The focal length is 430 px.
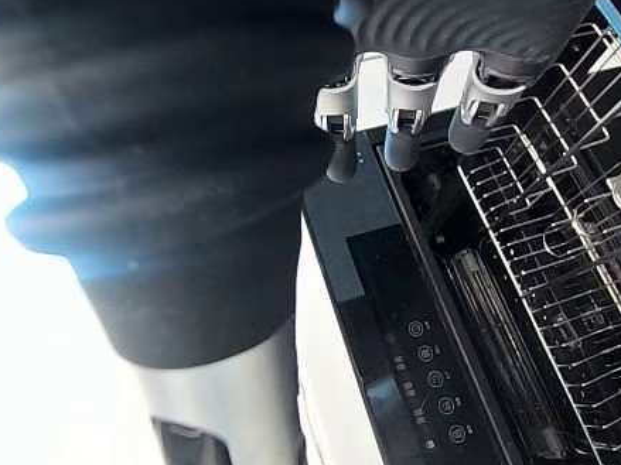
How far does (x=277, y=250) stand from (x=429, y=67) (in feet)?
0.350

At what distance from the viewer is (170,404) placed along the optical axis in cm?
6.7

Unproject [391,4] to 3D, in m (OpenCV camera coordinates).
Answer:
(0.013, -0.038, 0.071)

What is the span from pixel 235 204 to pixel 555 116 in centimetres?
57.5

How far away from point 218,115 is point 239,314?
2.9cm

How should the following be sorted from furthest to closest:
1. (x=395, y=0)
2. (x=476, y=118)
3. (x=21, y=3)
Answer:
1. (x=476, y=118)
2. (x=395, y=0)
3. (x=21, y=3)

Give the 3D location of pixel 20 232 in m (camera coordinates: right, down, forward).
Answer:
(-0.038, 0.000, 0.056)

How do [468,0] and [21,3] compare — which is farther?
[468,0]

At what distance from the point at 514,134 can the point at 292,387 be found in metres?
0.596

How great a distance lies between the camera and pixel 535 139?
573mm

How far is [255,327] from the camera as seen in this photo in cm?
6.6

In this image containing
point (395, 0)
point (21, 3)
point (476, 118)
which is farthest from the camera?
point (476, 118)

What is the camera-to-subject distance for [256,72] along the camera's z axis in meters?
0.051

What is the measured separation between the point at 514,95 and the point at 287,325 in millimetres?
114

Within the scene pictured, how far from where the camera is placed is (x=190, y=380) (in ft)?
0.215

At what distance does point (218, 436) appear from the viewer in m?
0.068

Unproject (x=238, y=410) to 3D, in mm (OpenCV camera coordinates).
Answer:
(-12, 29, 69)

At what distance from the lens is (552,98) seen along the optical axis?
516 millimetres

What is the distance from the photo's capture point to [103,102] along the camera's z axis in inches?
1.85

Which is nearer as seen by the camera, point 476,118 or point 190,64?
point 190,64

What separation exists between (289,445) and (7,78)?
0.069m

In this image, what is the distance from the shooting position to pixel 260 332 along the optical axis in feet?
0.219
